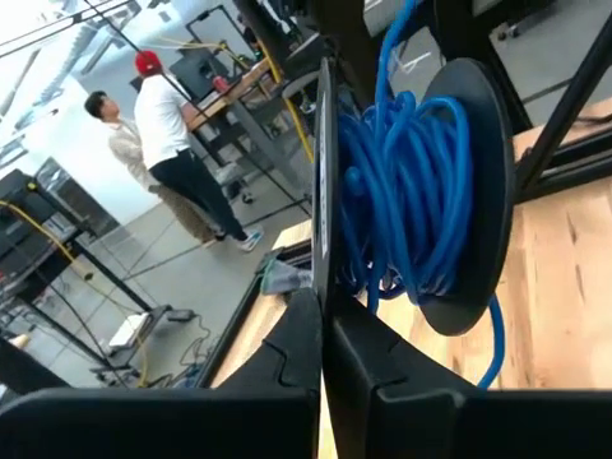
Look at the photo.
> Compare the depth of the spot at (x=163, y=383) and the spot at (x=211, y=270). Which is farther?
spot at (x=211, y=270)
> Compare the depth of the spot at (x=574, y=300) and the spot at (x=216, y=329). Which is farther?
spot at (x=216, y=329)
> Compare the depth of the spot at (x=296, y=198) and the spot at (x=466, y=42). Which is farther?
spot at (x=296, y=198)
> Range to the spot at (x=478, y=286)? [metres] Leave out the unit.
0.10
> Taking depth into account, what's the distance between the spot at (x=163, y=383) and the spot at (x=296, y=198)? [metres] Leave out the unit.
1.65
